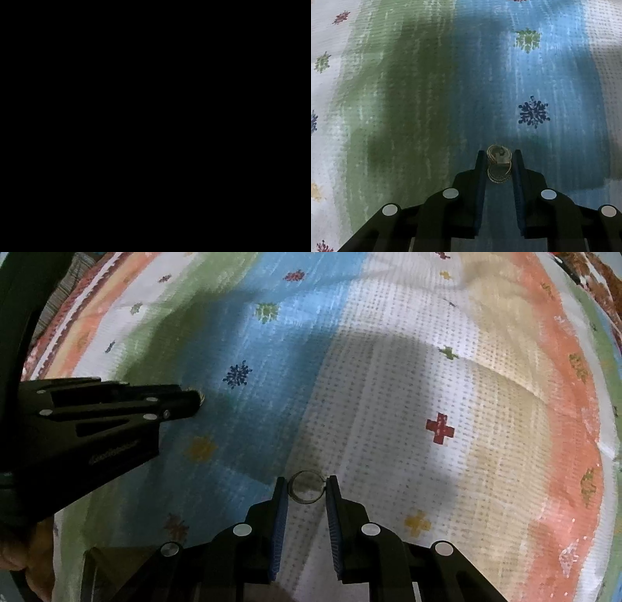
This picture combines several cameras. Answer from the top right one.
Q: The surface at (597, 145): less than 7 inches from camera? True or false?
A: True
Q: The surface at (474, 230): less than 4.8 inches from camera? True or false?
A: True
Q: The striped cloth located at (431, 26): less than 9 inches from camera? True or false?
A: True
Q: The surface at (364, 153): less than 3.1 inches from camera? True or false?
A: False
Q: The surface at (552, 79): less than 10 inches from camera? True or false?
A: True
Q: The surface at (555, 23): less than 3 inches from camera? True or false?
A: False
